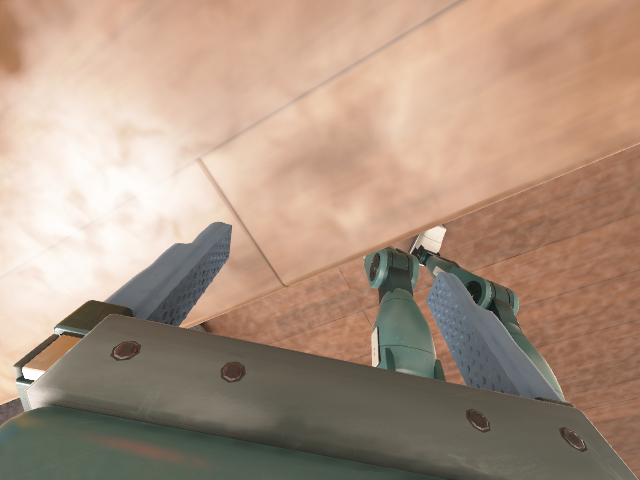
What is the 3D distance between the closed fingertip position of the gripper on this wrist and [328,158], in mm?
80

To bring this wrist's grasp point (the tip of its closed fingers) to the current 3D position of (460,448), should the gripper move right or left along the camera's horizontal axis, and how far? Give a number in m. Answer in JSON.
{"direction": "right", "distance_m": 0.019}

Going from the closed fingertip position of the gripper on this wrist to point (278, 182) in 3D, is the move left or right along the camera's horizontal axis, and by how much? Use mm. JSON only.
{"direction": "left", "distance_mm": 37}

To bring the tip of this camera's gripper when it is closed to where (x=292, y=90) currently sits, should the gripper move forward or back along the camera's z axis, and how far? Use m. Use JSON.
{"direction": "forward", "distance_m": 0.025}

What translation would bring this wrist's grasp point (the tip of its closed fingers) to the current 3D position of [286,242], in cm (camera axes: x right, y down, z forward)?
(-3.3, -1.1, 7.1)

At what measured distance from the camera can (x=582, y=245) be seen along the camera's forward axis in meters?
1.163

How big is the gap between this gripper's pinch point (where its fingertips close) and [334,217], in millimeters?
66

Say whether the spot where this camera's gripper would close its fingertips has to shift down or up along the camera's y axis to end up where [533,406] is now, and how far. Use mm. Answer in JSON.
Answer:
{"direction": "down", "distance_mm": 25}

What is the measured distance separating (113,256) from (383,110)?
244mm

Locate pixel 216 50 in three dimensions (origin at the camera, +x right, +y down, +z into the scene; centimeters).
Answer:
(-6.3, -11.5, 17.1)

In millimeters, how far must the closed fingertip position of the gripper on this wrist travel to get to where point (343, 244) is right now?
70

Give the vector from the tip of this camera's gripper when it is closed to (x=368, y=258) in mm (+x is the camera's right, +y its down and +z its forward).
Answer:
(133, 41, 666)

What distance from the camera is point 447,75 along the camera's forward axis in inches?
6.61

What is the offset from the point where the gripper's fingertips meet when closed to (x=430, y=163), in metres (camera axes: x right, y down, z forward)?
(0.067, -0.064, 0.038)

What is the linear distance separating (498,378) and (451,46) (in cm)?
17.2

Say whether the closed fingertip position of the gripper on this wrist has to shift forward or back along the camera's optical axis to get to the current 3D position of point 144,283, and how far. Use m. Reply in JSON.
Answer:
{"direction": "back", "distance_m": 0.062}

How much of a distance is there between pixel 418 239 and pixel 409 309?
0.673 m

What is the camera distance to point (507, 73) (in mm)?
165

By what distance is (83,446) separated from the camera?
39mm

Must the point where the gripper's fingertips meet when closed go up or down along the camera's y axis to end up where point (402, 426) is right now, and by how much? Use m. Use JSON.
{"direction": "down", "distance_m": 0.022}
